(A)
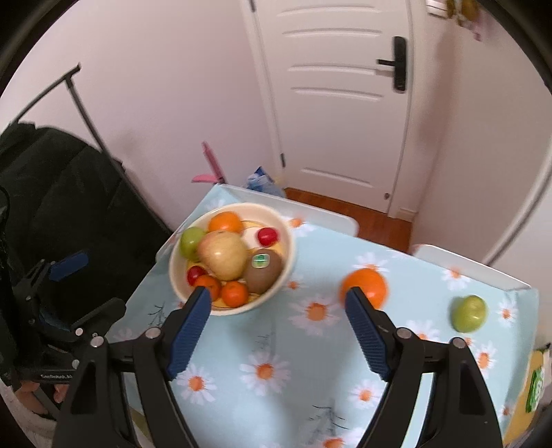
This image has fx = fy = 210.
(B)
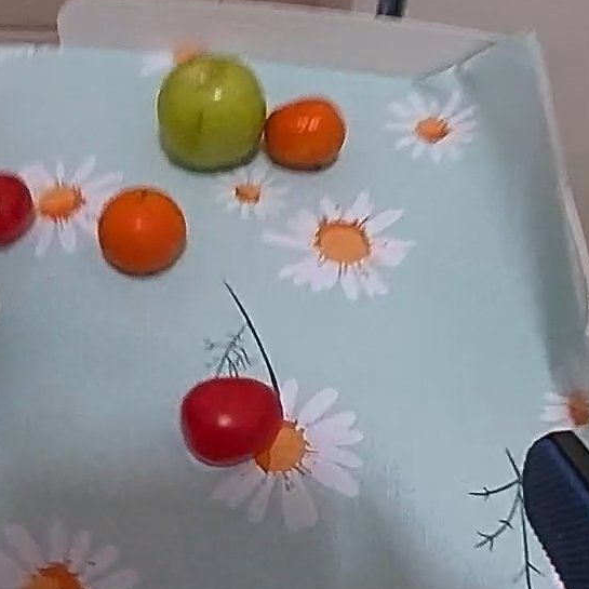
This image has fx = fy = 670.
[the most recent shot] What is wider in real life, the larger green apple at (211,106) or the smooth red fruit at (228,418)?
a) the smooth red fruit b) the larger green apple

b)

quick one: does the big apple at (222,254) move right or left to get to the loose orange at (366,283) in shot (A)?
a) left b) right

b)

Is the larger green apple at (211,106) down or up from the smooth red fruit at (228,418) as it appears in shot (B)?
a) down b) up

b)

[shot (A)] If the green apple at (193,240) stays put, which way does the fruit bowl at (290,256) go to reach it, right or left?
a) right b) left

b)

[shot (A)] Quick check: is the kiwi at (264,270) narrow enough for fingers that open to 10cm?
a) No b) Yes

b)

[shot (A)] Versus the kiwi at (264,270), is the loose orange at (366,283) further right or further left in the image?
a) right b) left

a)

